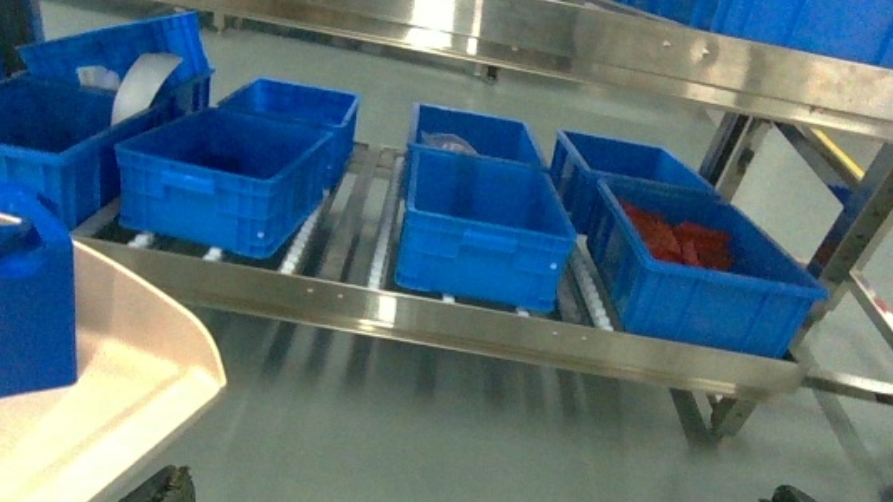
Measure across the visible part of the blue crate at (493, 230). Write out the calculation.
Actual span ≈ 31.4 cm
Opposite edges: (406, 216), (572, 244)
Span in pixels = √((572 - 406)² + (244 - 216)²) = 168 px
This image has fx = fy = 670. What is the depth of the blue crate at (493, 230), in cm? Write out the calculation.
Distance = focal length × actual span / span in pixels = 670 × 31.4 / 168 = 125.2 cm
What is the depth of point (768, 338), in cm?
131.1
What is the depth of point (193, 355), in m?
0.321
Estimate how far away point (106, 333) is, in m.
0.335
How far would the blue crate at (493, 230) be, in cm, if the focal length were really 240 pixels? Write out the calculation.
Distance = focal length × actual span / span in pixels = 240 × 31.4 / 168 = 44.9 cm
